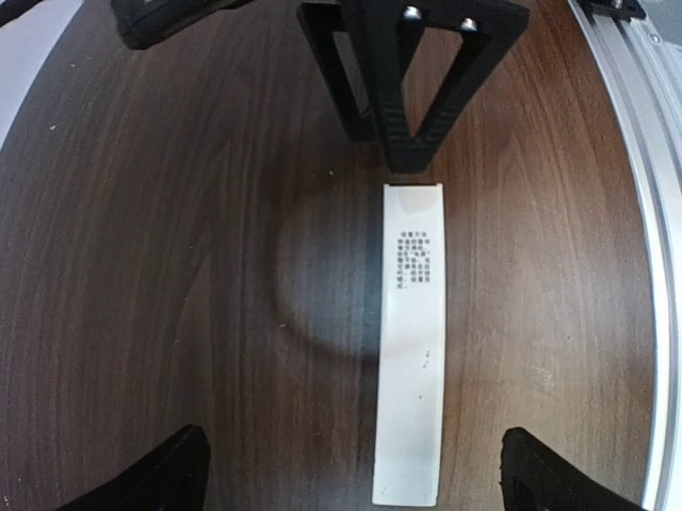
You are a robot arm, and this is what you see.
nearer of the surface at (406, 171) and the surface at (149, 194) ... surface at (406, 171)
camera range to the surface at (50, 192) (cm) ... 26
the surface at (193, 104) compared to the surface at (499, 27), nearer ... surface at (499, 27)
